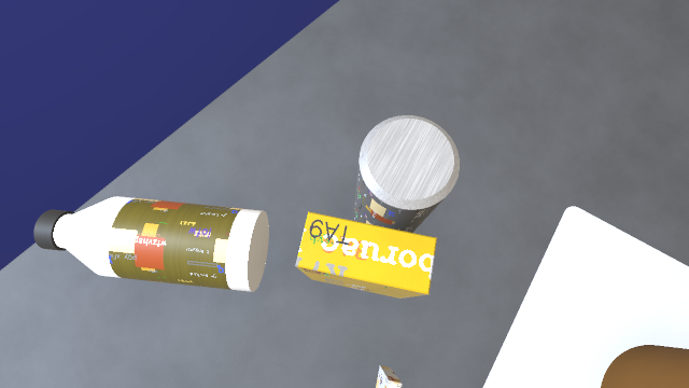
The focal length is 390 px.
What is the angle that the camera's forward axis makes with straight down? 16 degrees
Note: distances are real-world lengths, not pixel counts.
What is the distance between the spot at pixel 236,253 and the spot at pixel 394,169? 0.128 metres
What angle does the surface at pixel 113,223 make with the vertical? 81 degrees
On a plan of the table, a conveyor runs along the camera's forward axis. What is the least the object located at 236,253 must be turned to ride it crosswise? 6 degrees
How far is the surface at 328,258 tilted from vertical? 90 degrees
